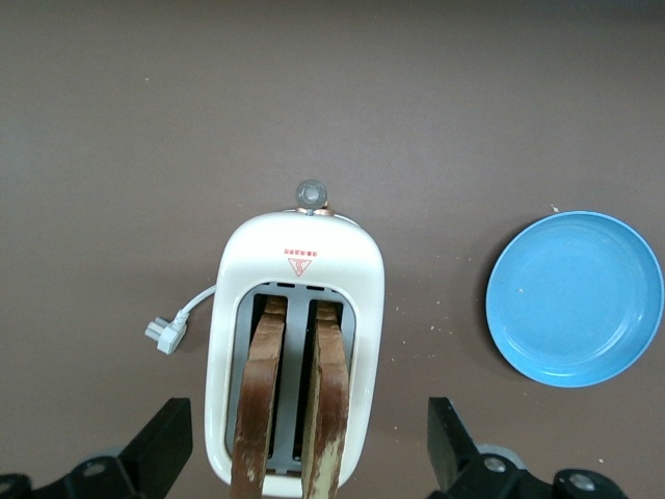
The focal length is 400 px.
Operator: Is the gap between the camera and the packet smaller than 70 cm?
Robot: not in this picture
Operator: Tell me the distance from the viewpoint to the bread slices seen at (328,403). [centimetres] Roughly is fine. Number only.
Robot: 22
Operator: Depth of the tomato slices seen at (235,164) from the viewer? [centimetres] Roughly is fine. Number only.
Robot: can't see any tomato slices
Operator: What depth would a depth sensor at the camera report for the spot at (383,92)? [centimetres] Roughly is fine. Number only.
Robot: 44
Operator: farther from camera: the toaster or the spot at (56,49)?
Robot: spot at (56,49)
